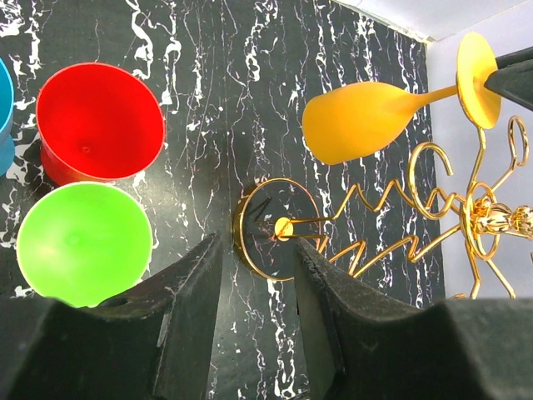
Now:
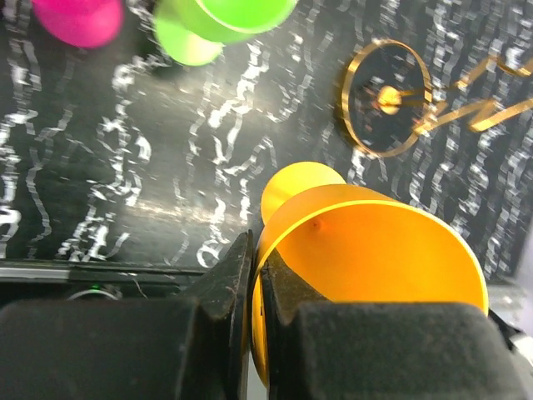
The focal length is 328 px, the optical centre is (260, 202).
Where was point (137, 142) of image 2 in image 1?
hidden
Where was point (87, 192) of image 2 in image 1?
out of view
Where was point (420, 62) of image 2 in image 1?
[303, 188]
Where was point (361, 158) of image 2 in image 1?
[274, 284]
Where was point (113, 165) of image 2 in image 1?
out of view
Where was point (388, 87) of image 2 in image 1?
[280, 218]
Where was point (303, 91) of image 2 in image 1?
hidden
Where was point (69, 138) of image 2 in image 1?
out of view
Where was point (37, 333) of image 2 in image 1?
on the gripper
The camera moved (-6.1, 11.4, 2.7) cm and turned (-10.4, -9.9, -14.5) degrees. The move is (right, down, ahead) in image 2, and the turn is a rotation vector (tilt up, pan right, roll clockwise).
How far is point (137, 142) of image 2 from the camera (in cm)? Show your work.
Same point in image 1: hidden, so can't triangulate
Depth ≈ 35.6 cm
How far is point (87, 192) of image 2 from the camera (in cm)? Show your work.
Same point in image 1: out of view, so can't triangulate
Depth ≈ 34.7 cm
